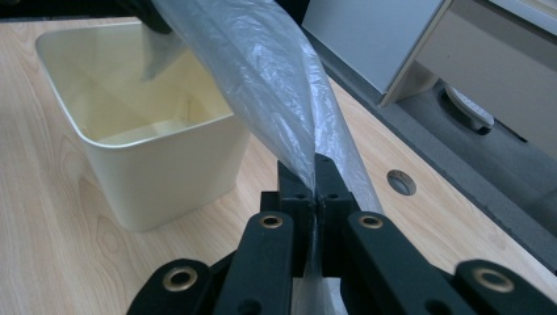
farther from camera (pixel (400,103) vs pixel (87,76)) = pixel (400,103)
farther from camera (pixel (436,189) vs pixel (522,150)) = pixel (522,150)
farther from camera (pixel (453,215) vs pixel (101,166)) = pixel (453,215)
camera range to pixel (336,206) = 8 centimetres
pixel (336,206) distance from pixel (101,166) = 19 centimetres
straight-line distance pixel (400,103) to pixel (436,189) = 145 centimetres
estimated 3D distance, pixel (453,215) to pixel (522,150) = 180 centimetres
